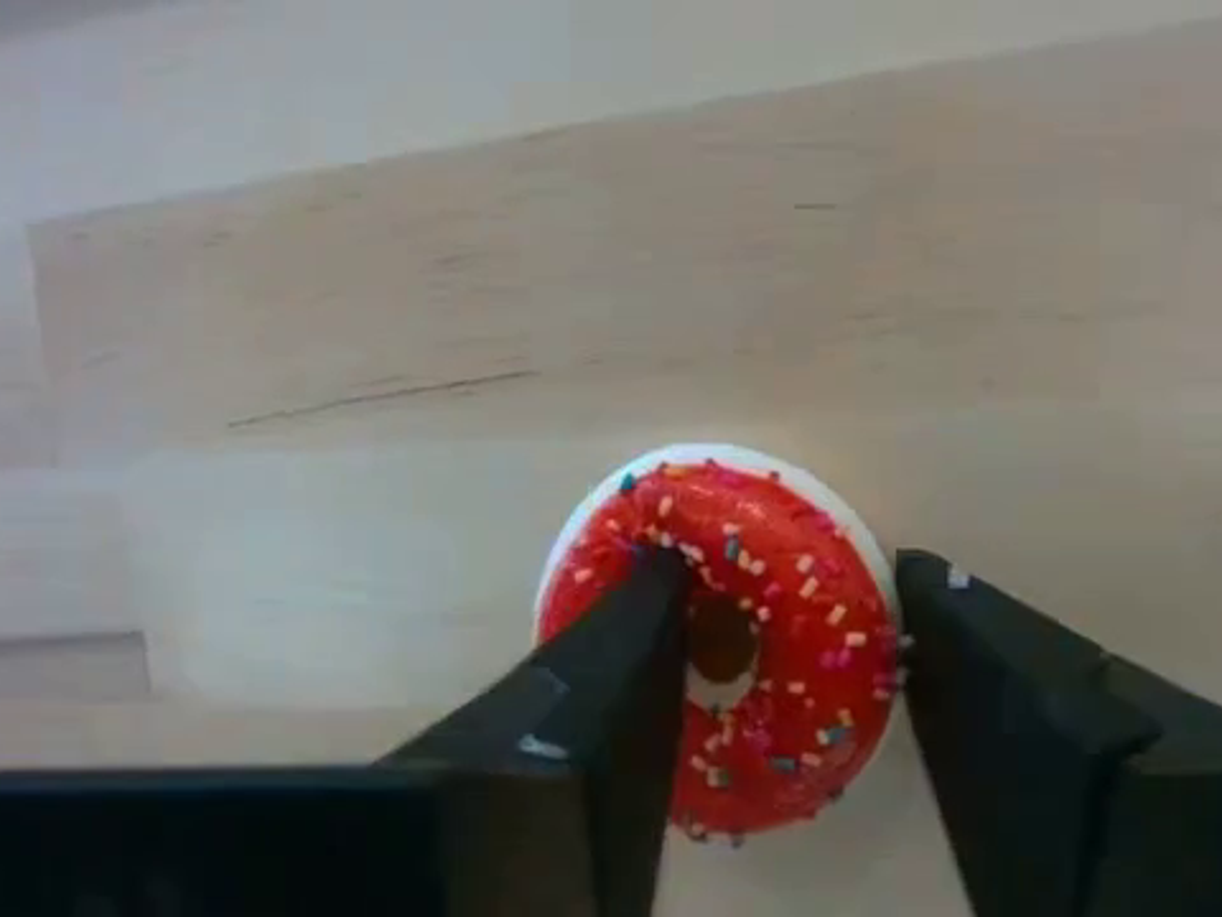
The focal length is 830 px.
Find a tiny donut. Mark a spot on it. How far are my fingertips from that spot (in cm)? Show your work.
Where the fingertips would meet: at (809, 596), depth: about 10.9 cm
Tiny donut: at (793, 599), depth: about 9.6 cm
Forward = object depth - fingertip depth = 9.6 - 10.9 = -1.3 cm
Right of the fingertips: about -0.3 cm
Down from the fingertips: about -0.2 cm
Total distance = sqrt(forward^2 + right^2 + down^2) = sqrt((-1.3)^2 + (-0.3)^2 + (-0.2)^2) = 1.3 cm
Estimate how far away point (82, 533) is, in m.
0.15
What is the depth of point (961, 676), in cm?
8.3
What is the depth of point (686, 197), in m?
0.12
